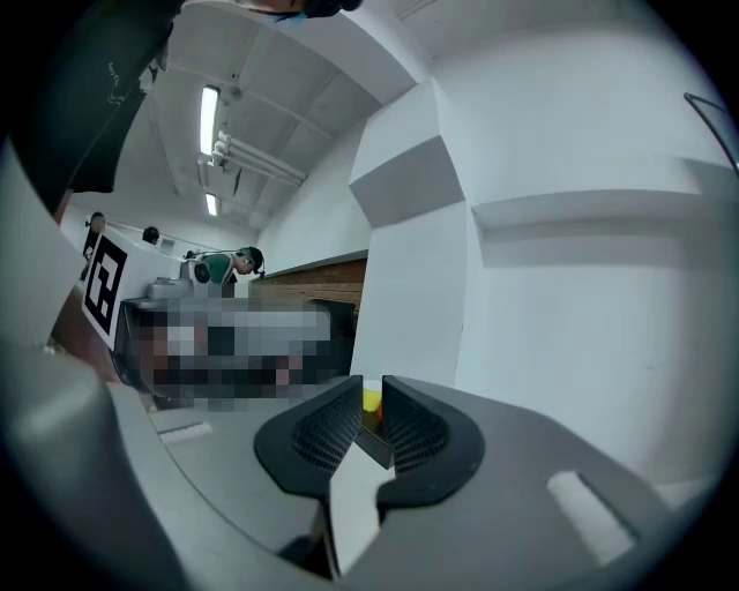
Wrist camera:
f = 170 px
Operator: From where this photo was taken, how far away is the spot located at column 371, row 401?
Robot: Approx. 45.1 centimetres.
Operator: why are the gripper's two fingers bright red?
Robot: they aren't red, they're black
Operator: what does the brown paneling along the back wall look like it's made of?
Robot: wood, by the look of it
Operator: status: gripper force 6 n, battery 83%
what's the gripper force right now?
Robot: 6 n
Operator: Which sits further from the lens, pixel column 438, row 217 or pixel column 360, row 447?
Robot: Pixel column 438, row 217.
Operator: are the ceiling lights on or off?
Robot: the ceiling lights are on.
